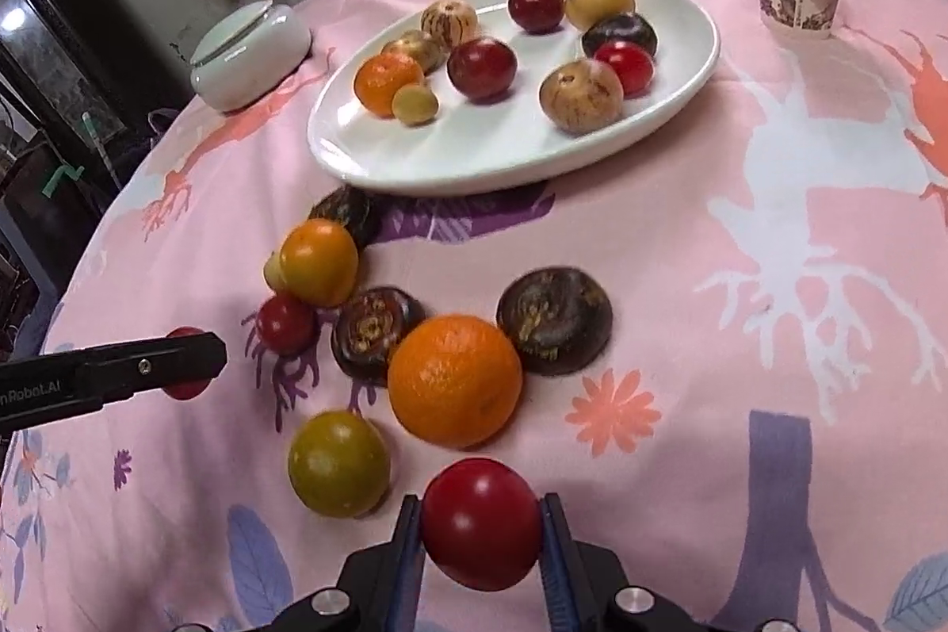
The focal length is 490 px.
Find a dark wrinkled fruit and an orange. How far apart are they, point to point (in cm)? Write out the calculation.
Dark wrinkled fruit: at (554, 313), depth ≈ 17.3 cm
Orange: at (452, 371), depth ≈ 15.5 cm
Offset in the image plane ≈ 4.1 cm
Depth offset = 17.3 − 15.5 = 1.8 cm
Straight-line distance = √(offset in the image plane² + depth offset²) = √(4.1² + 1.8²) = 4.5 cm
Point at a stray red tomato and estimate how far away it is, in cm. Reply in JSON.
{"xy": [479, 514], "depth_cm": 10.7}
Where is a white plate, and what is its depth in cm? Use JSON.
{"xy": [475, 149], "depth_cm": 24.3}
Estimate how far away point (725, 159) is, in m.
0.20
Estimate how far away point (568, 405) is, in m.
0.18
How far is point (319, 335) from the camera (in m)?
0.23
